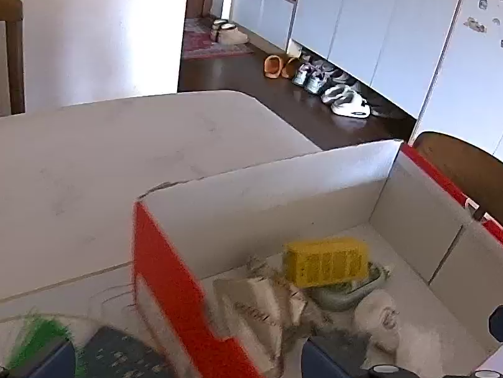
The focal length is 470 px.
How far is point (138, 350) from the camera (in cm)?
34.9
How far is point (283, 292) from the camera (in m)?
0.347
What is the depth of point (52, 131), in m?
0.553
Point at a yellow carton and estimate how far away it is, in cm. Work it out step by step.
Position in the image: (330, 260)
Edge pixels: (324, 238), (328, 284)
Apparent size = sqrt((328 - 324)^2 + (284 - 238)^2) = 46 px
Actual size ≈ 3.8 cm
Distance = focal length * actual size / apparent size = 470 * 3.8 / 46 = 38.8 cm
